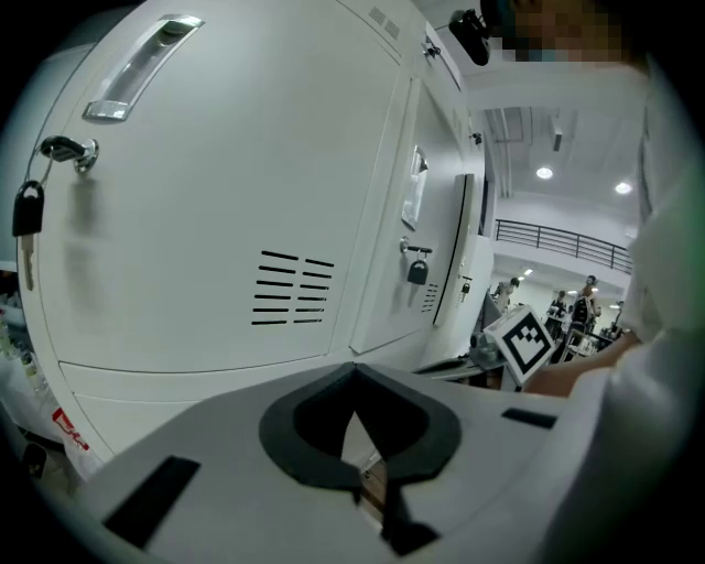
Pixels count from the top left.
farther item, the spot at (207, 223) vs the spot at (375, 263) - the spot at (375, 263)
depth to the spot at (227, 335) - 101 mm
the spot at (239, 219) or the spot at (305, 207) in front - the spot at (239, 219)
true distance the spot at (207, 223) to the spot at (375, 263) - 153 mm
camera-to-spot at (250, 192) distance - 91 mm
